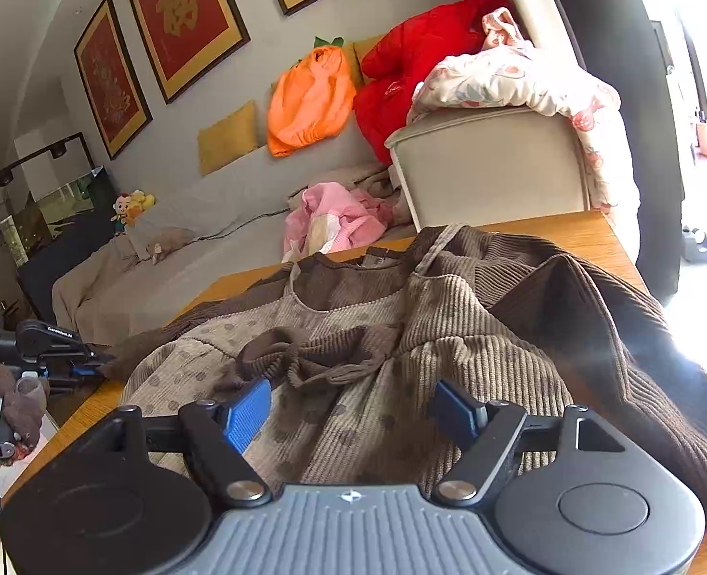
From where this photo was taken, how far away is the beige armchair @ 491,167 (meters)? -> 0.395
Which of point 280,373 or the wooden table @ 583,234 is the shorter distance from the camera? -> point 280,373
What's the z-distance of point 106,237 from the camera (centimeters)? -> 206.9
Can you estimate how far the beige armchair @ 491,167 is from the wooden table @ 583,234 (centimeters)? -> 14.7
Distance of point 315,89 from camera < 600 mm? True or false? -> false
